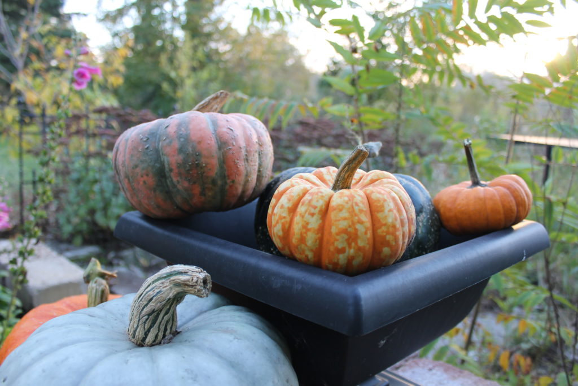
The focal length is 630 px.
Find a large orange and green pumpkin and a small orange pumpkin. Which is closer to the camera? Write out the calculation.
Large orange and green pumpkin: pixel (193, 162), depth ≈ 61.1 cm
Small orange pumpkin: pixel (342, 217), depth ≈ 51.6 cm
Depths: 51.6 < 61.1
Closer to the camera: small orange pumpkin
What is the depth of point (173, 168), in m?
0.61
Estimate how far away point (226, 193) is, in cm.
63.6
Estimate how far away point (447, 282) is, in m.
0.51
